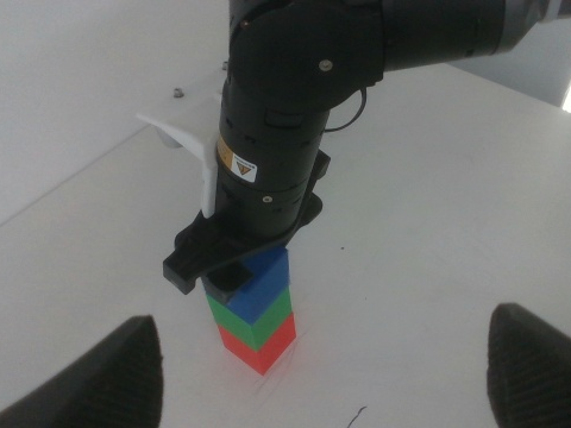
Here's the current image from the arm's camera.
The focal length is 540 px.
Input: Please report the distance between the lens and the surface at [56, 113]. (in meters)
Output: Roughly 0.624 meters.
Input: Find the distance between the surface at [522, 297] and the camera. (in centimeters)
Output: The camera is 53.3 centimeters from the surface at [522, 297].
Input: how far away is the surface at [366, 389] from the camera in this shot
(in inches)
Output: 19.4 inches, roughly.
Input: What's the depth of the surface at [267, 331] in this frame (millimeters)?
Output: Looks like 451 millimeters.
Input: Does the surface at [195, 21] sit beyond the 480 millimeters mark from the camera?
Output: Yep.
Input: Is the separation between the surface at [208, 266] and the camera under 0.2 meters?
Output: Nope.
